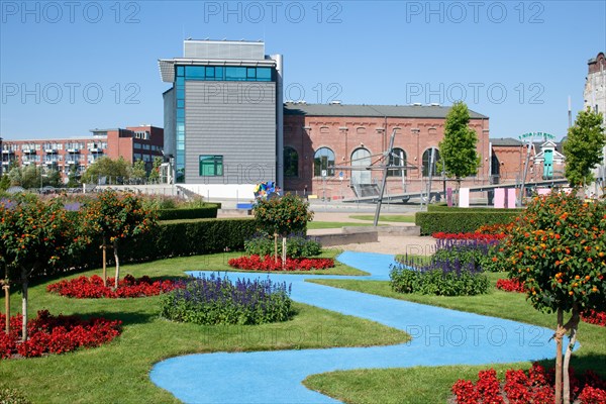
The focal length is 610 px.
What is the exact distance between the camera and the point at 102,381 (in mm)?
8117

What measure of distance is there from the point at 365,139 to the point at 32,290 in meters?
66.6

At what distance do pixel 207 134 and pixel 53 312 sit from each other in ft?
184

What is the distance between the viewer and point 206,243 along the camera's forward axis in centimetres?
2339

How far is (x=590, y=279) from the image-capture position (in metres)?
6.50

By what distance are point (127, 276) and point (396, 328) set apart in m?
7.44

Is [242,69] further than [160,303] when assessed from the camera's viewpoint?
Yes

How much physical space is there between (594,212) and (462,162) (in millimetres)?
60862

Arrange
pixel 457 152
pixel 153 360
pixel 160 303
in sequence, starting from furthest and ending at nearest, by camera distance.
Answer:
1. pixel 457 152
2. pixel 160 303
3. pixel 153 360

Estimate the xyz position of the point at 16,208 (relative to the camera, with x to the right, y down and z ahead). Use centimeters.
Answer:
(-467, 11, 989)

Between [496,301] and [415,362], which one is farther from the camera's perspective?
[496,301]

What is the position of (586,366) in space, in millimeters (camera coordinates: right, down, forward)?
(4215, 2442, 9031)

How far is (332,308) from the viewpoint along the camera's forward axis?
13492 millimetres

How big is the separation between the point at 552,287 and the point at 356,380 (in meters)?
3.00

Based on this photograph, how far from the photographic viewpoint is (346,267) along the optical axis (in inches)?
801

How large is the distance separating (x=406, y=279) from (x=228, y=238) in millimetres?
10639

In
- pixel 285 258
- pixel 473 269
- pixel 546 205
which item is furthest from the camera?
pixel 285 258

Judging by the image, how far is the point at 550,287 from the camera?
680 cm

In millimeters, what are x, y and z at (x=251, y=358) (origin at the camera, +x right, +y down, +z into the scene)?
(-800, 2446, 9516)

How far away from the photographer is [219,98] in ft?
222

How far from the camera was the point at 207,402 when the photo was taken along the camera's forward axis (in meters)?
7.54

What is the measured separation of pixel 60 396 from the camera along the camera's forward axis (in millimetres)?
7629
